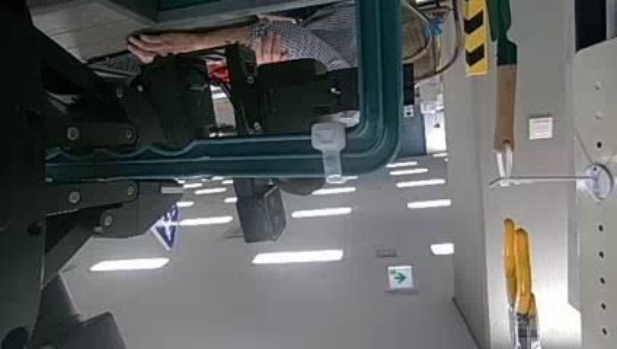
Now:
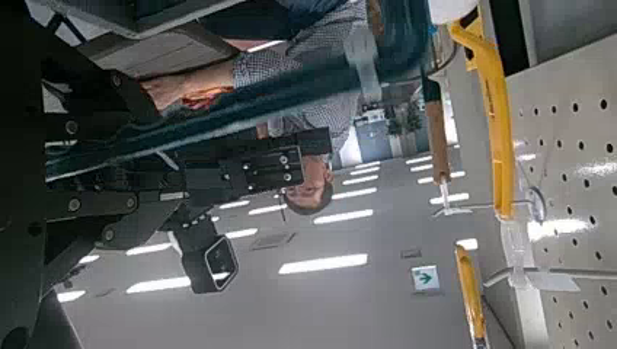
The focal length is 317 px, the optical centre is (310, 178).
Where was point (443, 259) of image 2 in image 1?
[418, 260]
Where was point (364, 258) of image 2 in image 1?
[340, 254]
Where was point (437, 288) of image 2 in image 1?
[411, 288]
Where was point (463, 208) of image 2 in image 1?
[521, 180]
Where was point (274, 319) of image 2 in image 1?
[245, 308]
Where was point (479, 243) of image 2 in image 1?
[455, 249]
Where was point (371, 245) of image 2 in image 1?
[348, 241]
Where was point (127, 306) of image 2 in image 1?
[88, 284]
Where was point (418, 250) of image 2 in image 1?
[393, 251]
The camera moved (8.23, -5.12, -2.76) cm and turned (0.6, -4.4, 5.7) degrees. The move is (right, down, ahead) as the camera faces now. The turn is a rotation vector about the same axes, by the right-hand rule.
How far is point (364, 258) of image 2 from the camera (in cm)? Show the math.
In image 1: (340, 254)
Lens distortion: small
Without the rotation = (340, 254) rotated by (-0.6, 4.4, -5.7) degrees = (373, 254)
Parallax in x = 373 − 364 = 9 px, too small to triangulate
Depth by eye ≈ 332.7 cm
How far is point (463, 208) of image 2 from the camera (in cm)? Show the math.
In image 1: (521, 180)
Lens distortion: small
Without the rotation = (521, 180) rotated by (-0.6, 4.4, -5.7) degrees = (557, 160)
Parallax in x = 557 − 463 = 94 px
Pixels from centre = 557 − 310 = 247 px
Depth = (focal length × move right − pixels from centre × move ahead) / parallax = (317 × 8.23 − 247 × (-2.76)) / 94 = (2608.91 − (-681.72)) / 94 = 3290.63 / 94 = 35.0 cm
